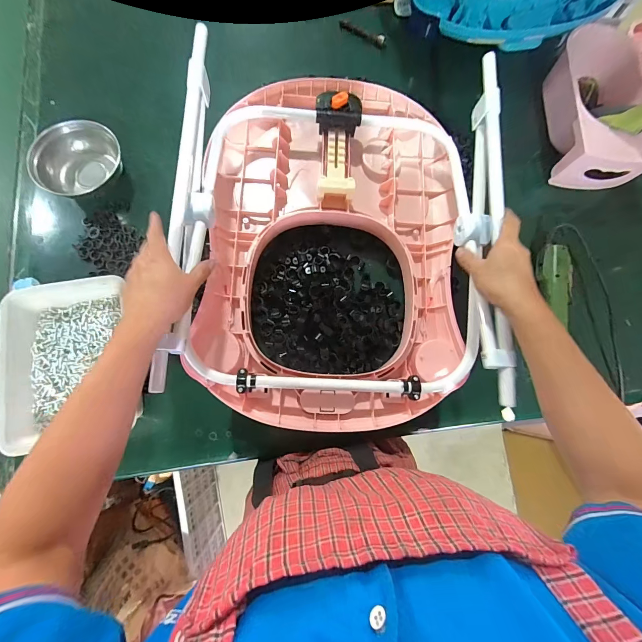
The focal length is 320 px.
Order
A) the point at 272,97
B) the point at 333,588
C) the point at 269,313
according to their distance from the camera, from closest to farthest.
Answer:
1. the point at 333,588
2. the point at 269,313
3. the point at 272,97

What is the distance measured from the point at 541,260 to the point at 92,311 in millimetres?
768

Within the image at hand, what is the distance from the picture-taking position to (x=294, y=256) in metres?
0.564

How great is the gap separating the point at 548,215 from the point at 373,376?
0.459 m

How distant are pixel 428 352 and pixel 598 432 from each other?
22.6 cm

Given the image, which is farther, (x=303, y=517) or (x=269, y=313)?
(x=269, y=313)

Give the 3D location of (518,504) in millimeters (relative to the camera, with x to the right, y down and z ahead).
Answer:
(835, 773, 1343)

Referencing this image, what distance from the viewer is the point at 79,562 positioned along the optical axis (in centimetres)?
25.6

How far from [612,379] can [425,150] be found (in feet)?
1.725

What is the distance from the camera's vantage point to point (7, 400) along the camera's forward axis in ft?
1.453

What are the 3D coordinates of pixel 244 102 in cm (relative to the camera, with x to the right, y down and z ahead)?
(-13.9, -39.7, 57.6)

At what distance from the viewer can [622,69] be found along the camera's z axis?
2.170 ft

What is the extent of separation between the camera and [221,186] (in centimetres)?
56.1

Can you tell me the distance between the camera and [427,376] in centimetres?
49.9

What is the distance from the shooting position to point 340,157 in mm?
556

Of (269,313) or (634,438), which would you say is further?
(269,313)

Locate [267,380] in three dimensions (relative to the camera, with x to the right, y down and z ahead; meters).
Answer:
(-0.081, 0.091, 0.482)

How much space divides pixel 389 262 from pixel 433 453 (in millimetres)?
1015

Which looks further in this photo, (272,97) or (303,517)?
(272,97)

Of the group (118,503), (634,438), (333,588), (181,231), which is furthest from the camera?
(118,503)

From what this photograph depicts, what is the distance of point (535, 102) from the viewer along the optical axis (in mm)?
714

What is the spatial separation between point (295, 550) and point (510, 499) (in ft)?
5.124

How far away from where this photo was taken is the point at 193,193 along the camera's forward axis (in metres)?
0.452
